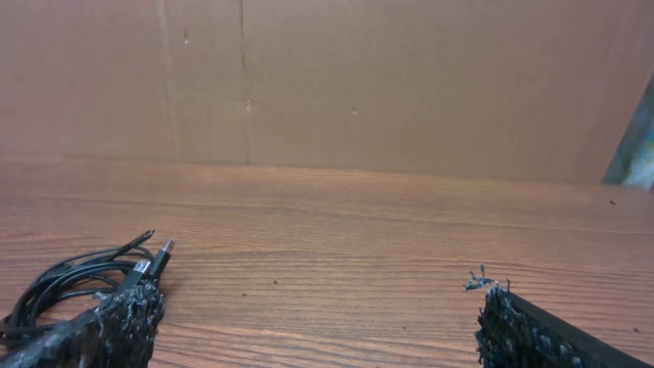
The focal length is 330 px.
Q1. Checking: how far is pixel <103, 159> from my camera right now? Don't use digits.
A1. six hundred forty-six millimetres

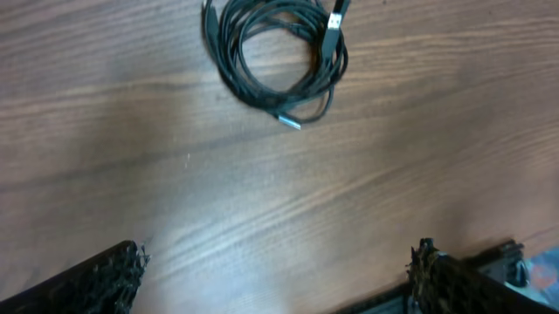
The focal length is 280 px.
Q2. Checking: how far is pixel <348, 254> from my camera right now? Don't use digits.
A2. four hundred one millimetres

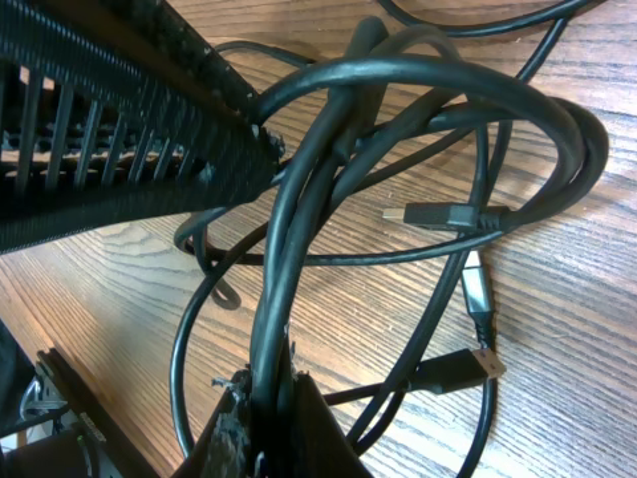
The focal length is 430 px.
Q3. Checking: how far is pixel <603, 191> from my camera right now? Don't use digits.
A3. one hundred seventy-five millimetres

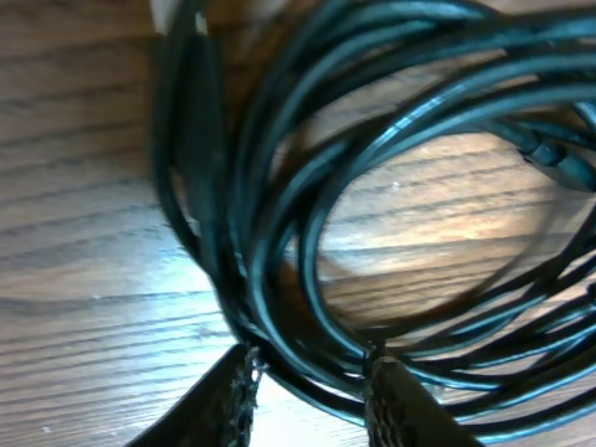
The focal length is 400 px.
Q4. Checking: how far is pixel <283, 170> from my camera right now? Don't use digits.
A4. ninety-two millimetres

